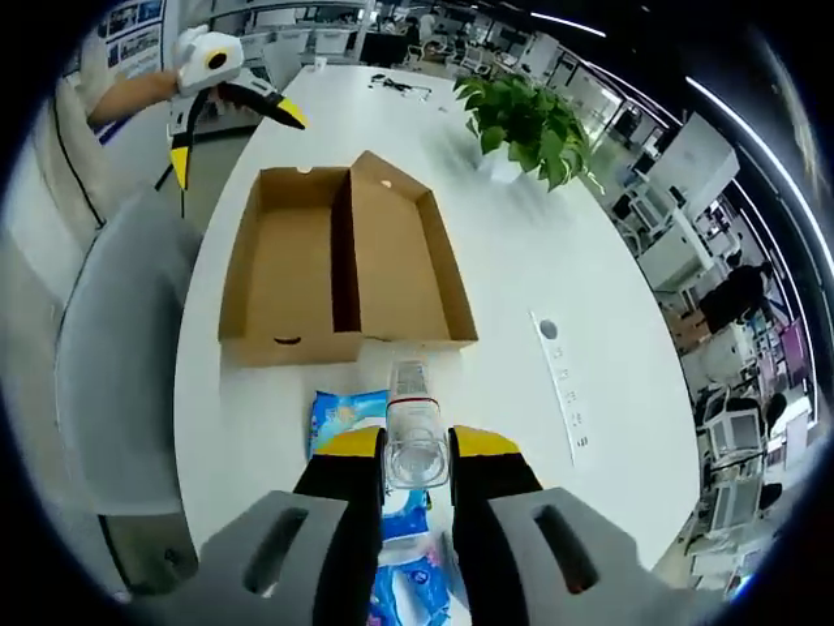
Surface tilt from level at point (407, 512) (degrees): 0 degrees
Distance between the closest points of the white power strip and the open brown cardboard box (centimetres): 15 centimeters
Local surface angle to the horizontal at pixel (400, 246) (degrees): 31 degrees
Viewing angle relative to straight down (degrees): 32 degrees
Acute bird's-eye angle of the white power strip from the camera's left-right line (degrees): 78 degrees
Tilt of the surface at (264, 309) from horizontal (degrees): 0 degrees
